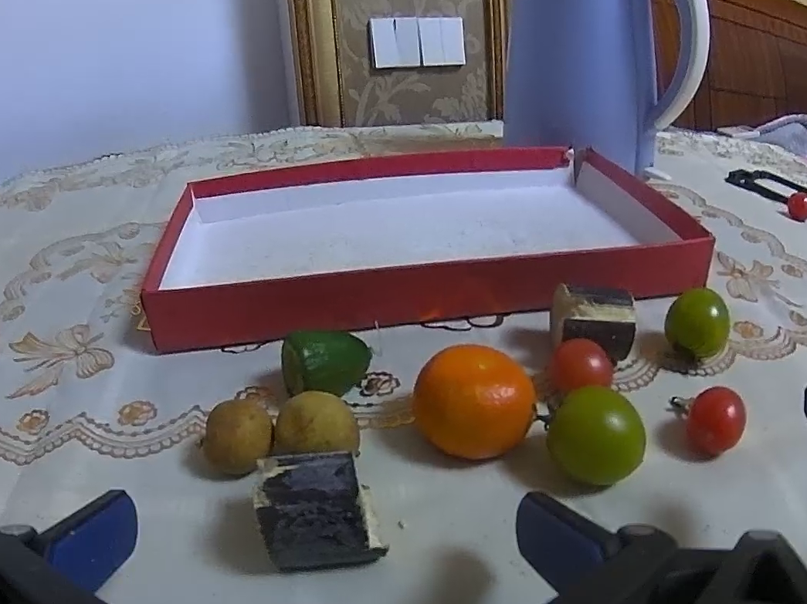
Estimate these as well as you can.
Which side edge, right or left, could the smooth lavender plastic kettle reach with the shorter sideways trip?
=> Right
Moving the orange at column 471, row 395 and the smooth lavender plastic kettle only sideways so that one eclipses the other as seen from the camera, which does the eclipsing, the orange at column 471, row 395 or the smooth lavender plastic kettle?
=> The orange
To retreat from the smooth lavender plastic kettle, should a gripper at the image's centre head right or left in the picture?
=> Left
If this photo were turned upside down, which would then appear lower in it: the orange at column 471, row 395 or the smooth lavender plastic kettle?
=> The smooth lavender plastic kettle
